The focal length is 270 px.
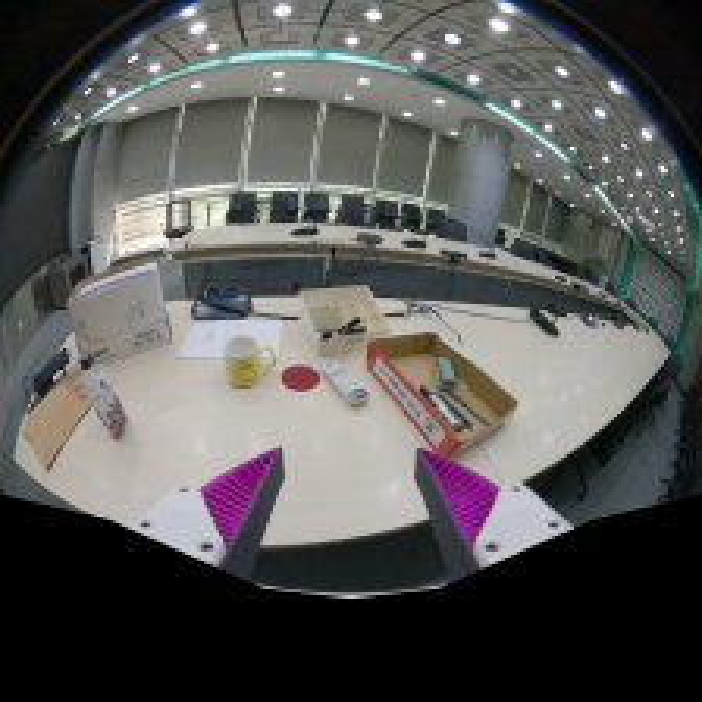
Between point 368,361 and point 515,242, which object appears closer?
point 368,361

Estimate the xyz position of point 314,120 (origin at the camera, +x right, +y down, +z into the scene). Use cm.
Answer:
(-71.8, -435.6, 376.3)

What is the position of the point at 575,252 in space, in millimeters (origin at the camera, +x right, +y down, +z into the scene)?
(7976, -3490, 6777)

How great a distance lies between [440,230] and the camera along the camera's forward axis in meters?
3.42

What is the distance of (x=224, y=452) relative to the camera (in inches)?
17.16

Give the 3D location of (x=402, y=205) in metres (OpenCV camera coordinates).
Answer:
(1.083, -3.128, 5.288)

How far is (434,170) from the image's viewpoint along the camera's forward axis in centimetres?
517.9

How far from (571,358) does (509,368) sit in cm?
50.3

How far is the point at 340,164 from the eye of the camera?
14.835 feet

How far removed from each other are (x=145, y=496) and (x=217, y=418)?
23.6 centimetres

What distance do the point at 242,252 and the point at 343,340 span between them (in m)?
1.49

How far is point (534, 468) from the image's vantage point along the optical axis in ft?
1.53

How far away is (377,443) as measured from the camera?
510 mm

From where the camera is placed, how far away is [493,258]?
2500 millimetres

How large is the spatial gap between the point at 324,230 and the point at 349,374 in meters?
2.03

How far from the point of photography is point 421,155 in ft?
15.91

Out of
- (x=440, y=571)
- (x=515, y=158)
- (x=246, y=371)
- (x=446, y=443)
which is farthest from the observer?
(x=515, y=158)

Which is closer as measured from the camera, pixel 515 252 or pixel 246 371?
pixel 246 371

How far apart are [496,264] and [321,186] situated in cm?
391.9

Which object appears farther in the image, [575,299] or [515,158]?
[515,158]

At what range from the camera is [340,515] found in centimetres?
37.5

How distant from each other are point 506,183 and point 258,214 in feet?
14.80

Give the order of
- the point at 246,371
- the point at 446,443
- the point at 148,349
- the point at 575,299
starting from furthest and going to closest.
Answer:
the point at 575,299 → the point at 148,349 → the point at 246,371 → the point at 446,443
